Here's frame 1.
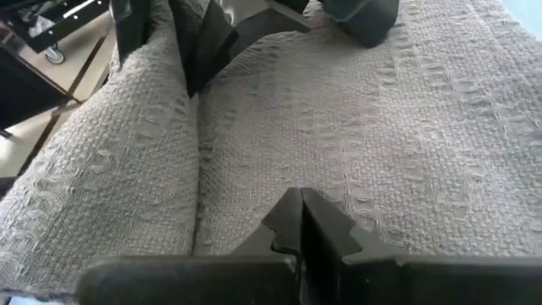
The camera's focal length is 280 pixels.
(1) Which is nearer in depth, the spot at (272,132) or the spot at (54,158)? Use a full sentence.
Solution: Comparing how far the spot at (272,132) and the spot at (54,158) are from the camera, the nearer is the spot at (54,158).
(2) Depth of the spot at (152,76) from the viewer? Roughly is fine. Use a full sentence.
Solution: The spot at (152,76) has a depth from the camera of 11 cm.
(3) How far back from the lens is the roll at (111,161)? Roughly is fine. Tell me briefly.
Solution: The roll at (111,161) sits 10 cm from the camera.
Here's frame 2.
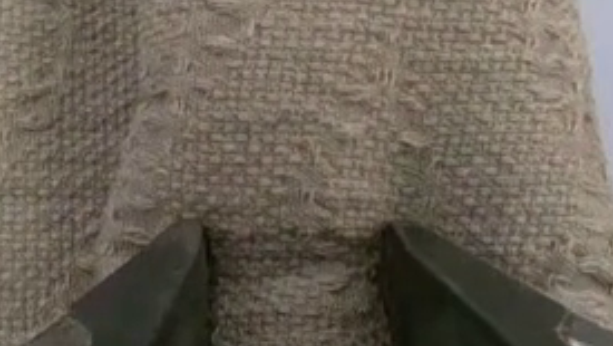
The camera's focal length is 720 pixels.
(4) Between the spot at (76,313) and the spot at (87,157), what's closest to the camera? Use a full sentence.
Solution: In this photo, of the spot at (76,313) and the spot at (87,157), the one closer to the camera is the spot at (76,313).
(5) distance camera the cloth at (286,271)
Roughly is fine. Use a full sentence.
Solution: Seen from the camera, the cloth at (286,271) lies at a depth of 10 cm.
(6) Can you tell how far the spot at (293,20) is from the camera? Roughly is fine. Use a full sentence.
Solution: The spot at (293,20) appears at a camera distance of 11 cm.
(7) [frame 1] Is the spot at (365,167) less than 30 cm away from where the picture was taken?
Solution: Yes.
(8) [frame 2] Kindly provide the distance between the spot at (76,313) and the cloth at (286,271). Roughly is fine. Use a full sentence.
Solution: The spot at (76,313) and the cloth at (286,271) sit about 4 cm from each other.
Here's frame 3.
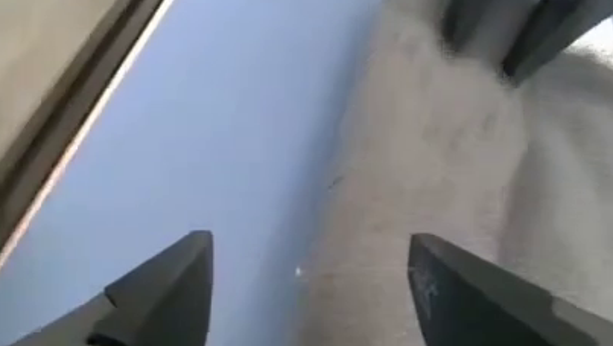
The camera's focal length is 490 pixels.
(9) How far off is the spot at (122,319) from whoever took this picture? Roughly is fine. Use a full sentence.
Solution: Along the camera's viewing axis, the spot at (122,319) is 6 cm out.
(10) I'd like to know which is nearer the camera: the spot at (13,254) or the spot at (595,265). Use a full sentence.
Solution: Out of the spot at (13,254) and the spot at (595,265), closest to the camera is the spot at (13,254).
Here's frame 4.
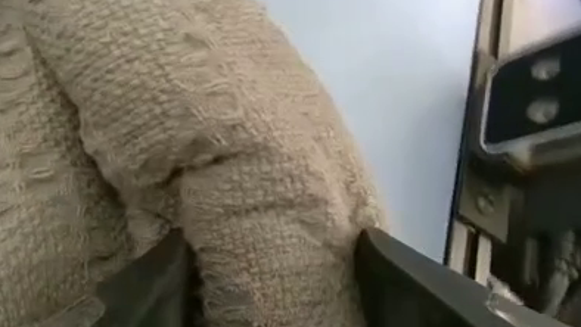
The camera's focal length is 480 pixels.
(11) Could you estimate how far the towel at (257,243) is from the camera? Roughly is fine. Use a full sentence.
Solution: The distance between the camera and the towel at (257,243) comes out to 9 cm.
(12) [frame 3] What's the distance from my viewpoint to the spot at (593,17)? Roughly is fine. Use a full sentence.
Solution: From the lens, the spot at (593,17) is about 22 cm away.
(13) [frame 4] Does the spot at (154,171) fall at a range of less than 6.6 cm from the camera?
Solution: No.
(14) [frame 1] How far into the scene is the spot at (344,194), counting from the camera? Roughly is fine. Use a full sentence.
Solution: Measured from the camera, the spot at (344,194) is 10 cm away.
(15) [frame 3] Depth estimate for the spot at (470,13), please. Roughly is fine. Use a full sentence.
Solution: The range from the camera to the spot at (470,13) is 22 cm.
